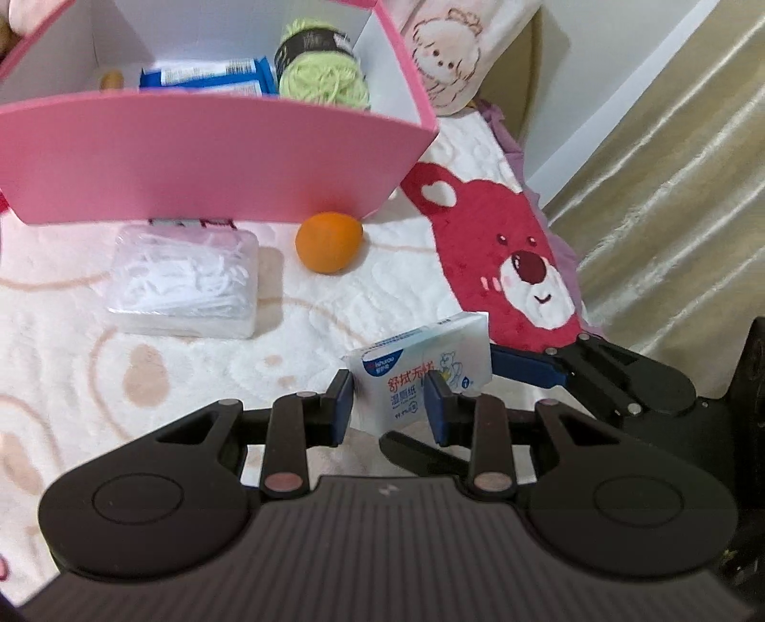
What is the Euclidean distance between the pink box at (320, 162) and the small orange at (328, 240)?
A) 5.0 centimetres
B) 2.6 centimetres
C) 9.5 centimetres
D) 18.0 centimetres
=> A
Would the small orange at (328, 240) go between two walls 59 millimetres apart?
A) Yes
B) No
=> A
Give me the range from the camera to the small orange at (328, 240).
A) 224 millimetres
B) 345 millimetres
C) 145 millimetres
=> A
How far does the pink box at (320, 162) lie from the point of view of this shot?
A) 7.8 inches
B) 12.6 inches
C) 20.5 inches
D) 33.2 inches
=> A
